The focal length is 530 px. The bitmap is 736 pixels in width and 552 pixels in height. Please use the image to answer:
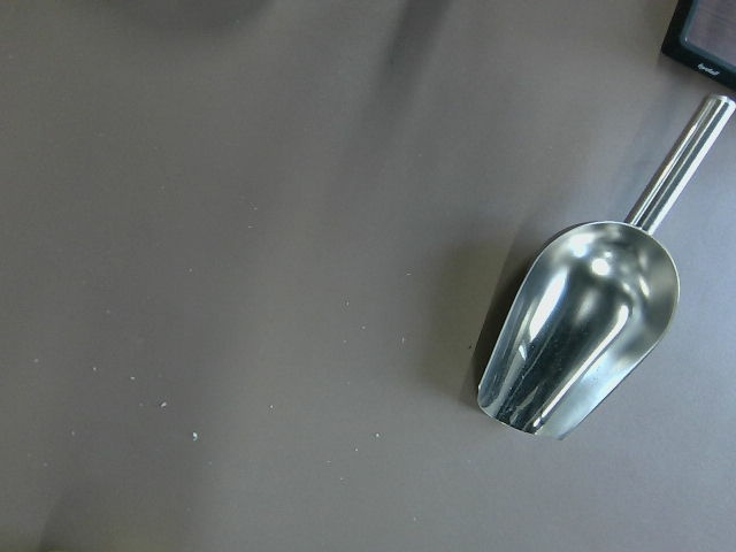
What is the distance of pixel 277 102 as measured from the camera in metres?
0.33

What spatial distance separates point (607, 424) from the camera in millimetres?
371

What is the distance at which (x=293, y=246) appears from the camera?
1.102 ft

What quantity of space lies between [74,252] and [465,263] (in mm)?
242

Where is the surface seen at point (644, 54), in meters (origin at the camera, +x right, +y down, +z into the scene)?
(0.192, -0.154, 0.371)

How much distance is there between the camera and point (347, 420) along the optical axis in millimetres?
343

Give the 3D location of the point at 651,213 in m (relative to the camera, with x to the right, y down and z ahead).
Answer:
(0.171, -0.037, 0.323)

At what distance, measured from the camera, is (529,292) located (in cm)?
32.8

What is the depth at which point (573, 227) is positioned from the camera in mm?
323

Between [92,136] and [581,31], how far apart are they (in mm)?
325

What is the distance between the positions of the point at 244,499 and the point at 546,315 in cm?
22.4

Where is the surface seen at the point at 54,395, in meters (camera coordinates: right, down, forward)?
(-0.187, 0.072, 0.316)

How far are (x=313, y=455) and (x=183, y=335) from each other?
0.367ft

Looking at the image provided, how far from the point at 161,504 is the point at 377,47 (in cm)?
31.7

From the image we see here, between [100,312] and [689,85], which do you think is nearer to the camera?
[100,312]

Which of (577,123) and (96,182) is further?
(577,123)

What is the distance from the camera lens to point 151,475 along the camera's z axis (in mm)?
325

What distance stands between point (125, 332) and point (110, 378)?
0.03m

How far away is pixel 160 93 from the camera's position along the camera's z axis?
0.32 m

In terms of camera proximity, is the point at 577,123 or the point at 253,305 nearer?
the point at 253,305

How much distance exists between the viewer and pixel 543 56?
14.16 inches
